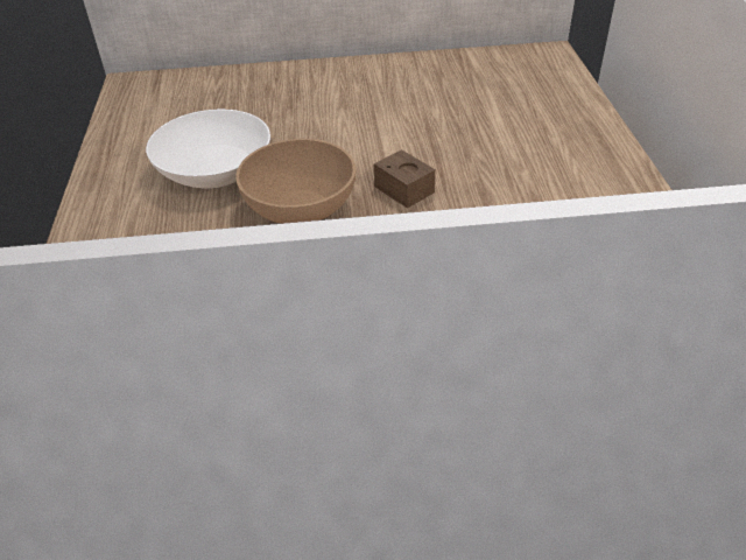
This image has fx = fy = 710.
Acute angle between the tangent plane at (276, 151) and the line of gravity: 11 degrees
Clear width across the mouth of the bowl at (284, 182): 17 cm
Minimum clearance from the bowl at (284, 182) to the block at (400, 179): 4 cm
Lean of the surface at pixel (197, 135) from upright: 44 degrees
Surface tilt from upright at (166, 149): 40 degrees
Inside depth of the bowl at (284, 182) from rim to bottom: 7 cm
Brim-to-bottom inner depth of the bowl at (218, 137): 5 cm
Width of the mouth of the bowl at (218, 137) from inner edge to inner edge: 20 cm
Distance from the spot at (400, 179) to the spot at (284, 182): 19 cm
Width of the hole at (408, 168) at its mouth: 3 cm
